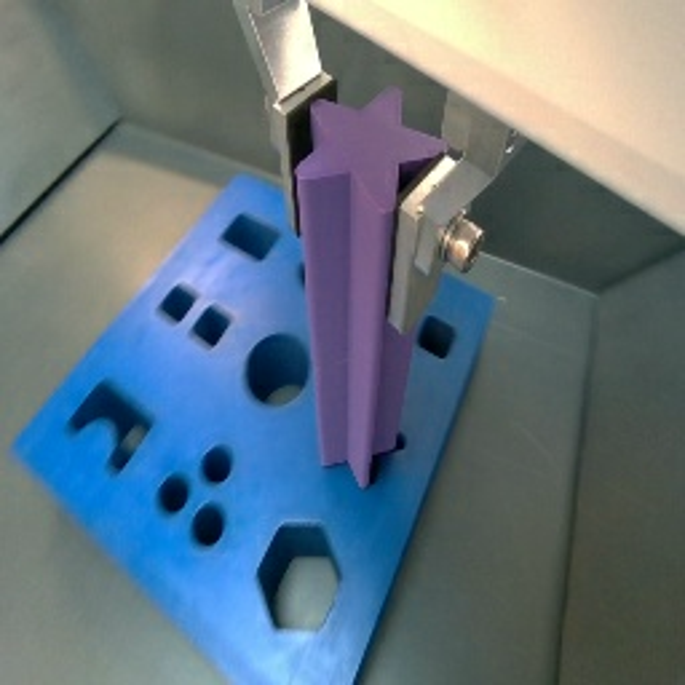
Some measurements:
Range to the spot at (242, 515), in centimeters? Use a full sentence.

From where the picture was taken, the spot at (242, 515) is about 22.9 cm away.

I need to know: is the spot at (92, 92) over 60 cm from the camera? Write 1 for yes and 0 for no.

0

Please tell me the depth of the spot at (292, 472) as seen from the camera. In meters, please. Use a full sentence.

From the viewpoint of this photo, the spot at (292, 472) is 0.239 m away.

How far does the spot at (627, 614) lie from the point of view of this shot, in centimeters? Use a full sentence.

The range from the camera to the spot at (627, 614) is 21.3 cm.

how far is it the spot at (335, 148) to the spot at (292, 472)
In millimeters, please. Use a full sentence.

From the spot at (335, 148) to the spot at (292, 472) it is 157 mm.

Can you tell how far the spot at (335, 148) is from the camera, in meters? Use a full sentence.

The spot at (335, 148) sits 0.118 m from the camera.

